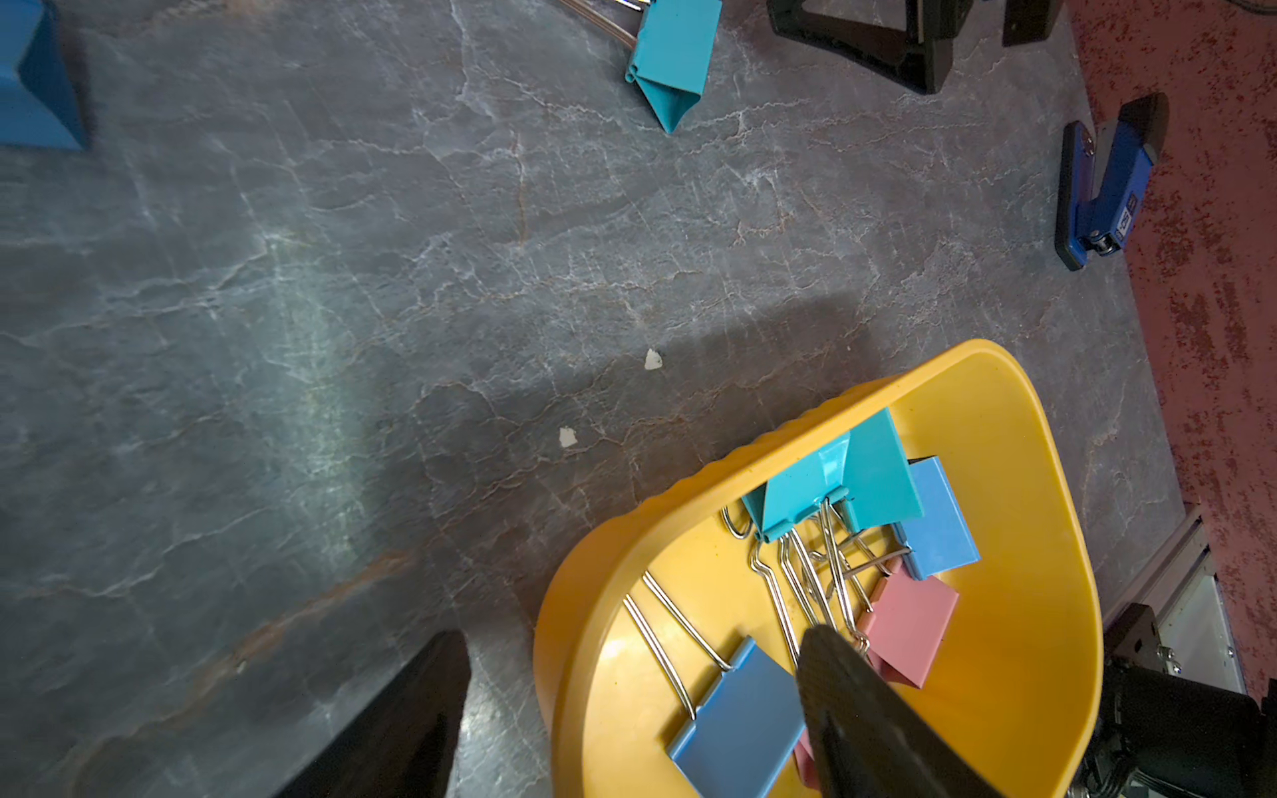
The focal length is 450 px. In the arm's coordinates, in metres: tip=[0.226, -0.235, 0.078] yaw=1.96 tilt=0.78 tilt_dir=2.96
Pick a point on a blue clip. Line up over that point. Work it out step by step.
Blue clip: at (742, 719)
Where the gripper would land: (541, 582)
Offset right in the image ≈ 0.073 m
Offset up in the image ≈ -0.051 m
Image right, in the arm's axes = (cos(yaw), sin(yaw)) = (cos(1.96), sin(1.96)) = (-0.379, 0.925)
Image up, in the arm's axes = (-sin(yaw), cos(yaw)) = (-0.925, -0.379)
Move = offset right × image right + offset up × image up = 0.073 × (-0.379, 0.925) + (-0.051) × (-0.925, -0.379) = (0.020, 0.087) m
Target = tip + move = (0.226, -0.235) + (0.020, 0.087) = (0.246, -0.148) m
Length of the move = √(0.020² + 0.087²) = 0.089 m
Lined up already (within 0.02 m)? 0.089 ≥ 0.02, so no
